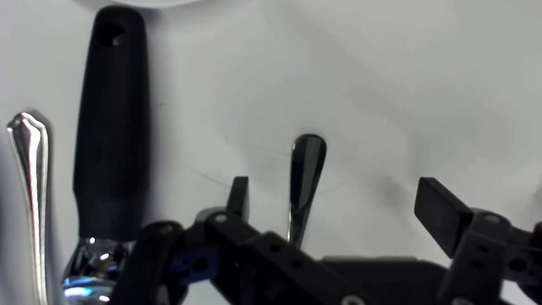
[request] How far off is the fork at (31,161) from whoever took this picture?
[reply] 17.1 centimeters
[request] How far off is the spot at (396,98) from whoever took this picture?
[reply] 17.4 centimeters
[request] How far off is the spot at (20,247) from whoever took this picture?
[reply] 18.4 centimeters
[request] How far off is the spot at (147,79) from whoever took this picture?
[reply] 16.0 centimeters
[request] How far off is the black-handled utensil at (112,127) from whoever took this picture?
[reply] 14.9 centimeters
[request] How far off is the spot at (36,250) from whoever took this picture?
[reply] 18.0 centimeters
